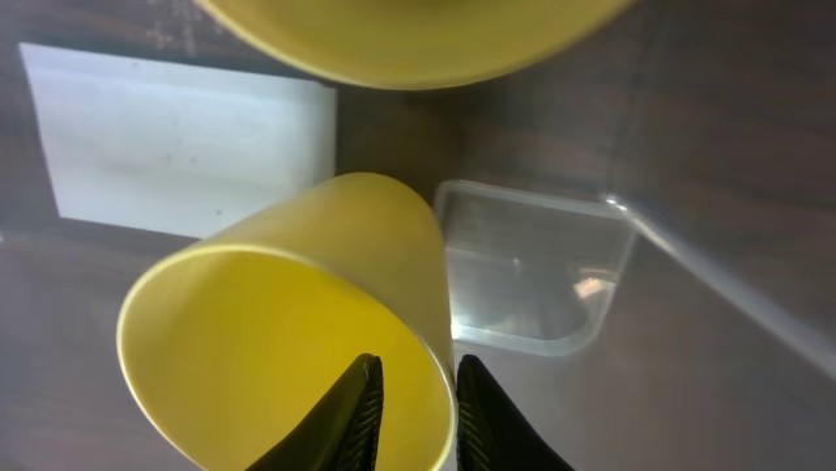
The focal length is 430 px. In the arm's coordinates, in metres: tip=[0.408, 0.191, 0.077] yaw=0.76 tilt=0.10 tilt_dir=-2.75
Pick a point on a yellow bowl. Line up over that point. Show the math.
Yellow bowl: at (465, 30)
Spot straight below the gripper: (434, 242)
Offset right in the image: about 0.009 m
Offset up in the image: about 0.077 m
Image right, in the arm's axes = (cos(yaw), sin(yaw)) = (cos(0.76), sin(0.76)) = (0.725, 0.689)
Image up, in the arm's axes = (-sin(yaw), cos(yaw)) = (-0.689, 0.725)
Move = offset right * image right + offset up * image up = 0.009 * (0.725, 0.689) + 0.077 * (-0.689, 0.725) = (-0.047, 0.062) m
Goal = tip + move = (0.408, 0.191) + (-0.047, 0.062) = (0.361, 0.253) m
Length of the move = sqrt((-0.047)^2 + 0.062^2) = 0.078 m
Lined up already (within 0.02 m)? 0.078 >= 0.02, so no
